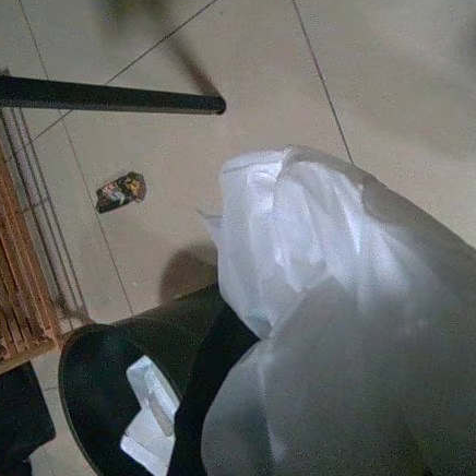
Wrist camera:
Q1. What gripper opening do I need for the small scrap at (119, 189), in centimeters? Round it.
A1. 5cm

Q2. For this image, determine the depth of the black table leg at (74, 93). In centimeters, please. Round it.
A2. 44cm

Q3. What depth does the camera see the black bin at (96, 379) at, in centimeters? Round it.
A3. 70cm

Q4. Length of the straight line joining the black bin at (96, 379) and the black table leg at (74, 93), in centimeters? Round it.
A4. 47cm

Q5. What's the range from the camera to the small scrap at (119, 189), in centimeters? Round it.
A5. 83cm

